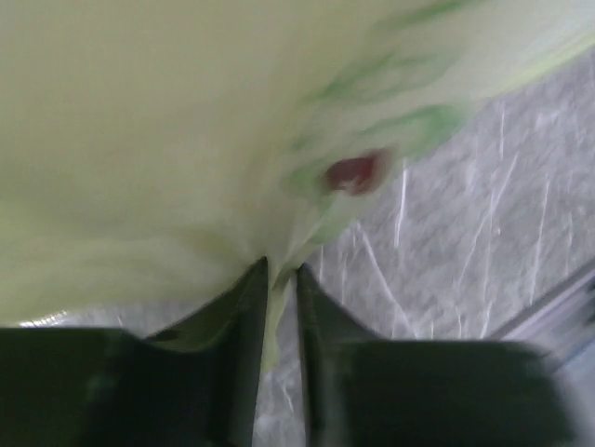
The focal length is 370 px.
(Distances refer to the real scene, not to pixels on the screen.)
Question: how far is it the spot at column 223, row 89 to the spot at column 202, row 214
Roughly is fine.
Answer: 6 cm

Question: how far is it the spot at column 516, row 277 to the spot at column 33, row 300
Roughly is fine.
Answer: 29 cm

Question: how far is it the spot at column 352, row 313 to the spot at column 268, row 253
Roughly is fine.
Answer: 7 cm

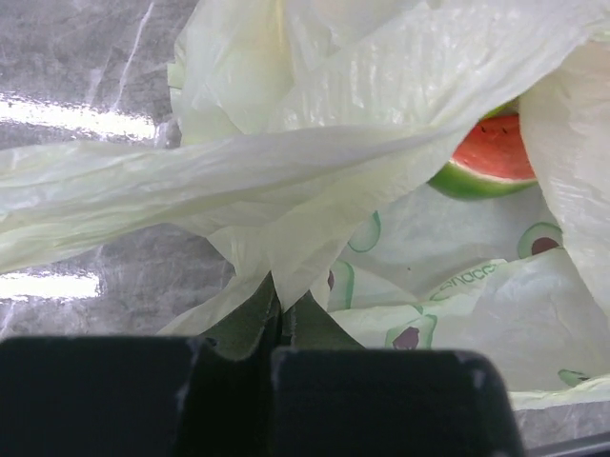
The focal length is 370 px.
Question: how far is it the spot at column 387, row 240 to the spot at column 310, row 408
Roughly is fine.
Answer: 26 cm

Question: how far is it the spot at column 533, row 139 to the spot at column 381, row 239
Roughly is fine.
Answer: 12 cm

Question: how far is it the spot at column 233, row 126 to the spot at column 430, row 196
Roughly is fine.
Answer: 16 cm

